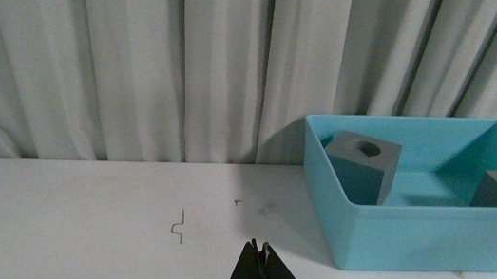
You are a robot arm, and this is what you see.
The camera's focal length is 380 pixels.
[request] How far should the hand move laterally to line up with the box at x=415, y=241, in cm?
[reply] Right 21.6 centimetres.
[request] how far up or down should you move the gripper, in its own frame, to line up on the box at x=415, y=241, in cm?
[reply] Down 21.5 centimetres.
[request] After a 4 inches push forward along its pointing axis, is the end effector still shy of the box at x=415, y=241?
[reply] Yes.
